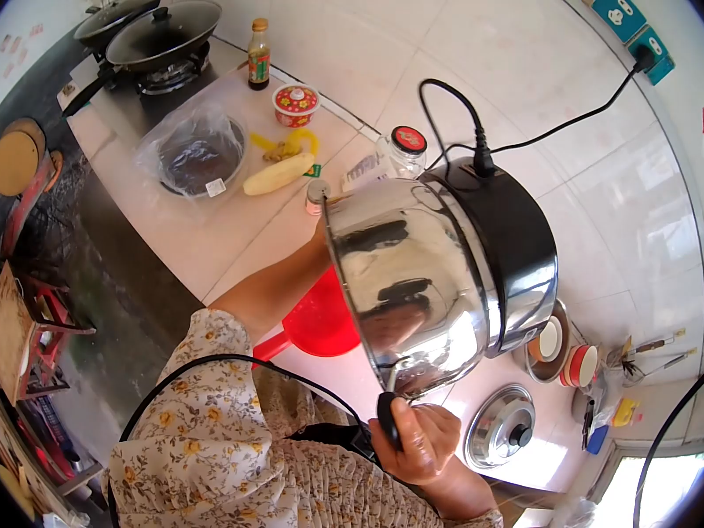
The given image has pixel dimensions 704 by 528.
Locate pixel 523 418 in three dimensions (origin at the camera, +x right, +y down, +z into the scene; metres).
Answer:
(0.493, 0.459, 0.580)

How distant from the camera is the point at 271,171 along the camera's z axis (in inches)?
21.67

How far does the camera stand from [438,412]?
219 mm

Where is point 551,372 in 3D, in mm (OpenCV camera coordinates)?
(617, 351, 629)

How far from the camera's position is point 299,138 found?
63.3 centimetres

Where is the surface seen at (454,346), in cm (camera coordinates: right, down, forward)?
(10.7, 8.7, 26.2)

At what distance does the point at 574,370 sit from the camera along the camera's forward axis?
1.905ft

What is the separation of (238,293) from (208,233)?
11.12 inches

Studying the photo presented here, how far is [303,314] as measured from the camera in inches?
20.32

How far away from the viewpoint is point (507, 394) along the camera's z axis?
63.5cm

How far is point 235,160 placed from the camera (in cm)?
48.7

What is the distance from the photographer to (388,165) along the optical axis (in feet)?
1.80

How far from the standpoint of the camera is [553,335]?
0.64 meters

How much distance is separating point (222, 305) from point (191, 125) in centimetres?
36.9

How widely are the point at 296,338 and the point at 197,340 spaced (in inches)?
10.06
